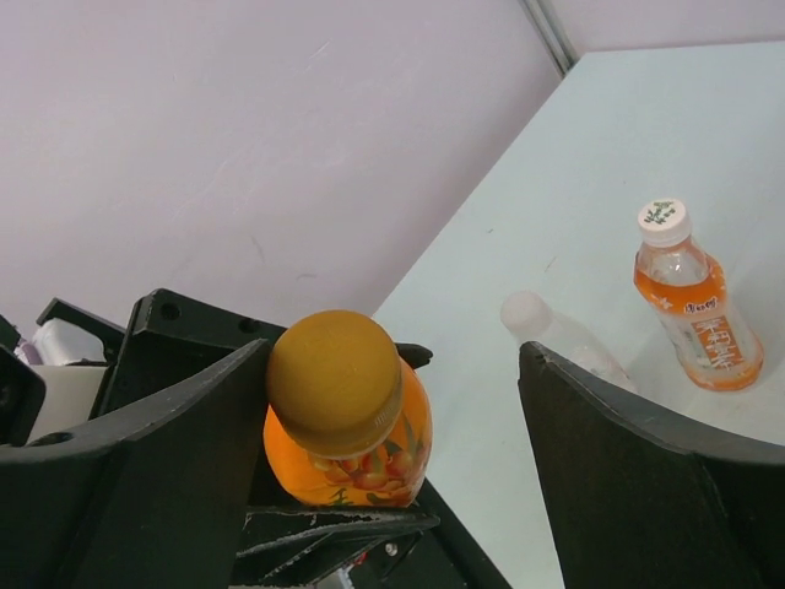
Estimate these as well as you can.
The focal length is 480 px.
[INFO] forward reach from the gripper tips to the orange plastic juice bottle near (680, 279): 0.13 meters
[INFO] jaw tip to the cap near (334, 365) distance: 0.02 meters
[INFO] lateral gap from the jaws to the orange plastic juice bottle near (680, 279): right 0.19 meters
